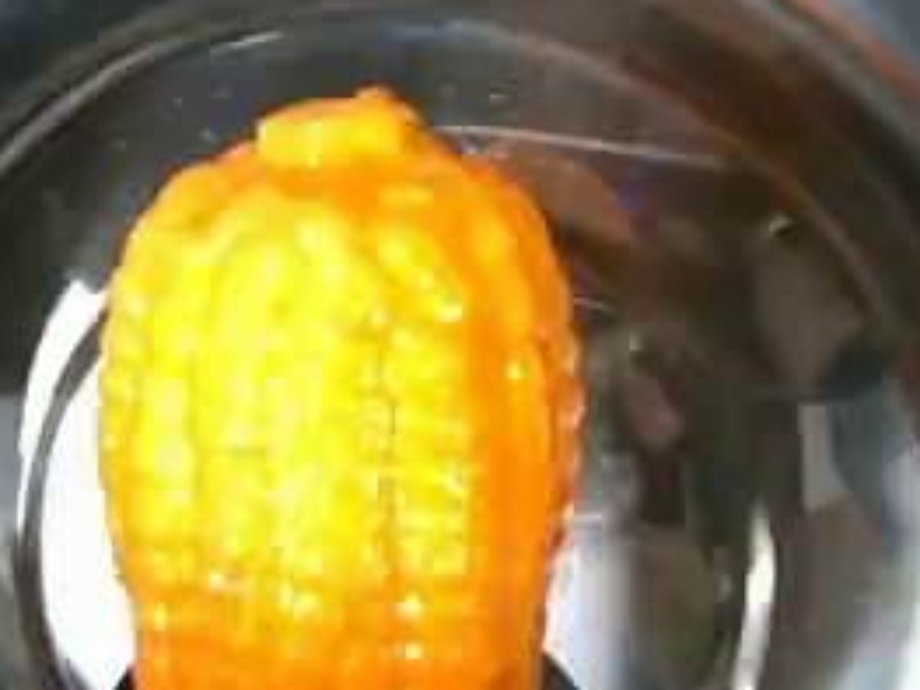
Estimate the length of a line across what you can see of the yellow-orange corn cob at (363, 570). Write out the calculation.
Actual span ≈ 3.9 cm
Endpoints: (124, 570), (547, 570)
Apparent span = 547 − 124 = 423 px
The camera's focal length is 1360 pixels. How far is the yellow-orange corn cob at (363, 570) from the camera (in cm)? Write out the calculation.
Depth = focal length × actual span ÷ apparent span = 1360 × 3.9 ÷ 423 = 12.5 cm
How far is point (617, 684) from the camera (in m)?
0.198
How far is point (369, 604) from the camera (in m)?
0.119
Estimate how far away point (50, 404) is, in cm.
19.6
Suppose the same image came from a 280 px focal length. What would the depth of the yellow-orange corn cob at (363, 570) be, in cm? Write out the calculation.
Depth = focal length × actual span ÷ apparent span = 280 × 3.9 ÷ 423 = 2.6 cm
